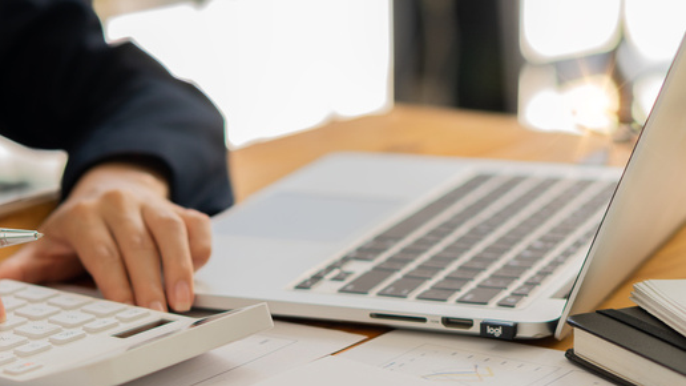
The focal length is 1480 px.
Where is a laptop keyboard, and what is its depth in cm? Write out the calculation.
Pixel: (476, 241)
Opposite edges: (295, 286), (606, 204)
Apparent size = sqrt((606 - 295)^2 + (286 - 204)^2) = 322 px
Physical size: about 17.1 cm
Distance from the camera = focal length * physical size / apparent size = 1480 * 17.1 / 322 = 78.6 cm
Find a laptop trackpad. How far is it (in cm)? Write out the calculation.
Pixel: (306, 217)
Opposite edges: (214, 222), (400, 205)
Apparent size = sqrt((400 - 214)^2 + (222 - 205)^2) = 187 px
Physical size: about 11.0 cm
Distance from the camera = focal length * physical size / apparent size = 1480 * 11.0 / 187 = 87.1 cm
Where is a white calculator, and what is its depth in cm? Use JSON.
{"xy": [48, 341], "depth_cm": 65.4}
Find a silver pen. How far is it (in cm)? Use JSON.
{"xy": [0, 237], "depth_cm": 67.5}
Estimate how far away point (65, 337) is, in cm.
65.6
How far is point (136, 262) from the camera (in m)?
0.74
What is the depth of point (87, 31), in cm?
103.9
